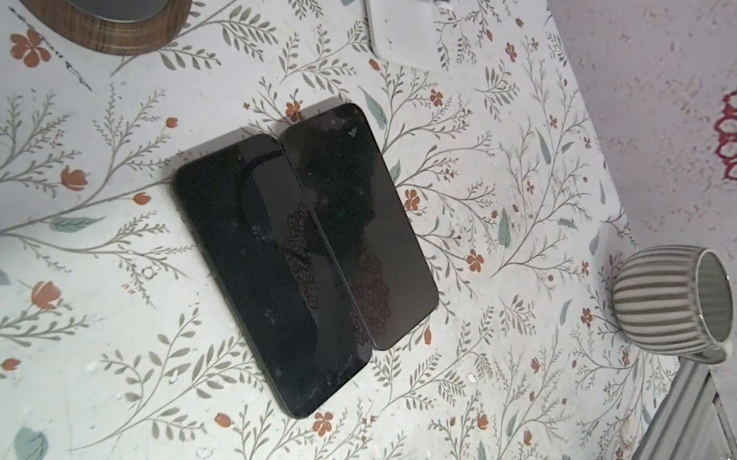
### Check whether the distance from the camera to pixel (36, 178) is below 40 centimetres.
yes

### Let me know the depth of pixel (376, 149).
32.0 centimetres

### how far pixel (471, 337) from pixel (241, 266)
19.7 centimetres

